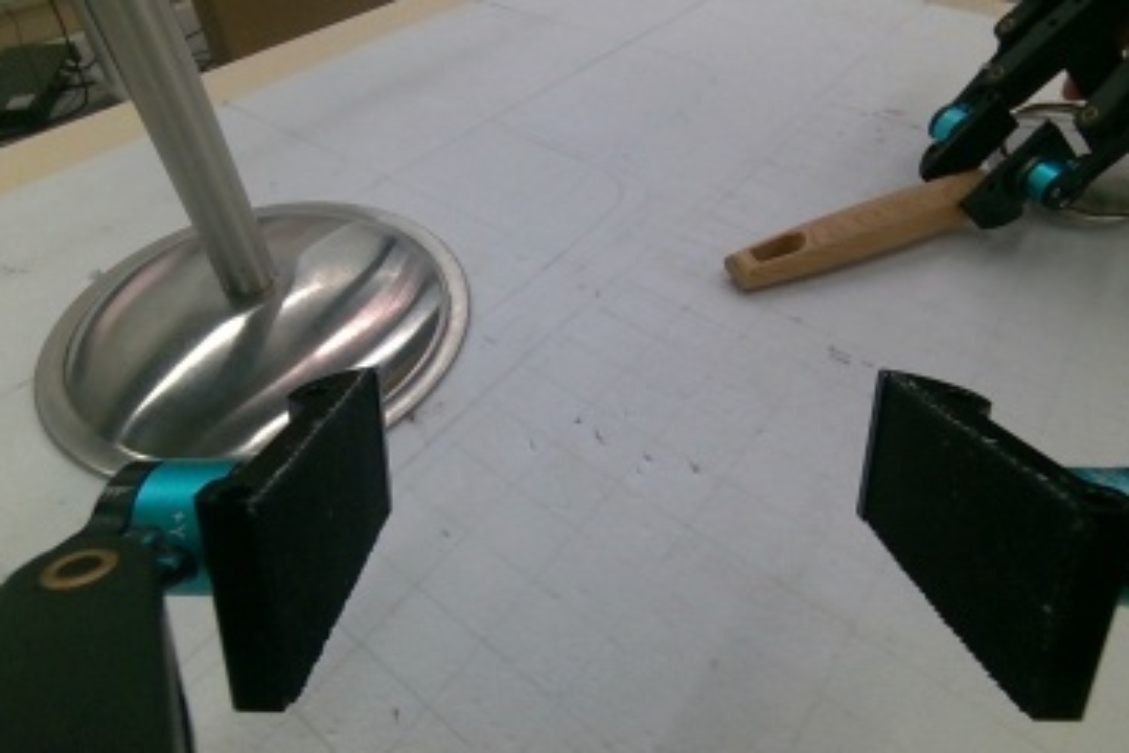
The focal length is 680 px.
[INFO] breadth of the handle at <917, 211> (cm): 2.1
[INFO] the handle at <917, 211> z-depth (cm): 27.0
